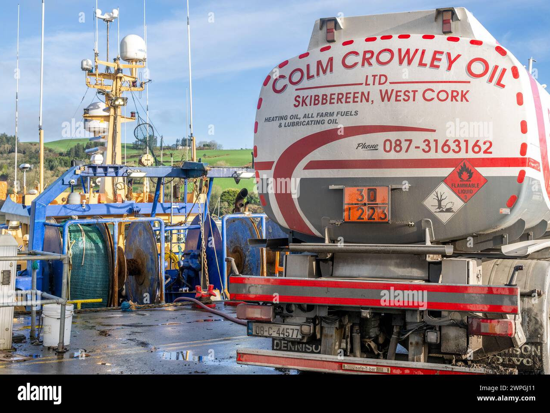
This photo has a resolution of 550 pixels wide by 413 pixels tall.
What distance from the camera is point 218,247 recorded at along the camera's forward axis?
13347 millimetres

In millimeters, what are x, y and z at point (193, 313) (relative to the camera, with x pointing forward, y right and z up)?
(11027, -1438, -1881)

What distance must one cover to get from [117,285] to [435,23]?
801 cm

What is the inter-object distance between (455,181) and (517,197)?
567mm

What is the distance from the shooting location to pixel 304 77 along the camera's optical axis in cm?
639

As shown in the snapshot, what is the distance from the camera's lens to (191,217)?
22.0m

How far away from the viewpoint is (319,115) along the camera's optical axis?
622 cm

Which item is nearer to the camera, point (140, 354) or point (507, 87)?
point (507, 87)

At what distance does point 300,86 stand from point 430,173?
1.61m

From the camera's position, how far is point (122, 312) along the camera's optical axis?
1096 cm

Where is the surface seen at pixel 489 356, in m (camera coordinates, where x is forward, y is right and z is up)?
(6.23, 2.13, -1.48)

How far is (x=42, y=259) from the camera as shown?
812cm

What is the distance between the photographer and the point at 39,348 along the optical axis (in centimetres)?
819

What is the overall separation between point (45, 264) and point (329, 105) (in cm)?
810

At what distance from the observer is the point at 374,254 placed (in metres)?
6.26

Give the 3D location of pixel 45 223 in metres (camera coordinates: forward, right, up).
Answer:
(12.06, -4.40, -0.34)

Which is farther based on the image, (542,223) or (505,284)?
(542,223)

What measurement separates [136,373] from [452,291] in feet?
11.9

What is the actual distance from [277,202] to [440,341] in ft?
7.05

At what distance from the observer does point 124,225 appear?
16572mm
